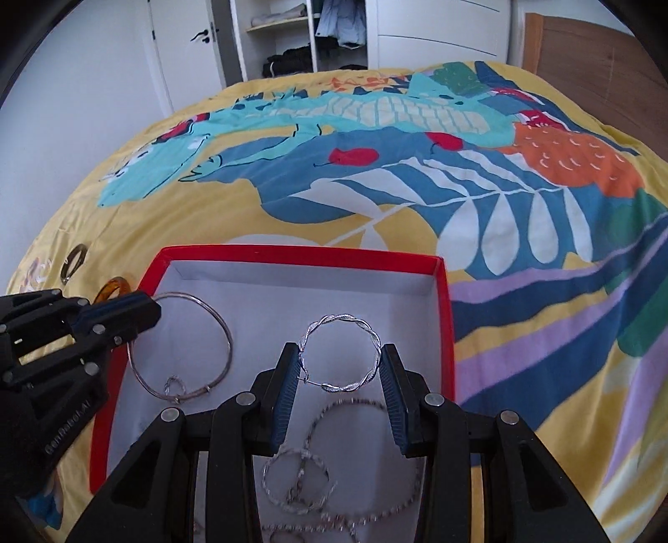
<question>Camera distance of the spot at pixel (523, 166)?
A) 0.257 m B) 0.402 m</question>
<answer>A) 0.257 m</answer>
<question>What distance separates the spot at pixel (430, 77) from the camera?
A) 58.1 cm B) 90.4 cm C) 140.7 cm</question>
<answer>A) 58.1 cm</answer>
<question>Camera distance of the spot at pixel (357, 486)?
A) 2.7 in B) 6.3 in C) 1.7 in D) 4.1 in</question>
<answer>D) 4.1 in</answer>
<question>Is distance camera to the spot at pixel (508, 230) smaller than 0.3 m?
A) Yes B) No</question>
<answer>A) Yes</answer>
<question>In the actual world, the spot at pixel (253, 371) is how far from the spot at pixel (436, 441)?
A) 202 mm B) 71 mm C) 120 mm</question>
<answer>C) 120 mm</answer>
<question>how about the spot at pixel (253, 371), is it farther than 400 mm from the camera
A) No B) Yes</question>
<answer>A) No</answer>
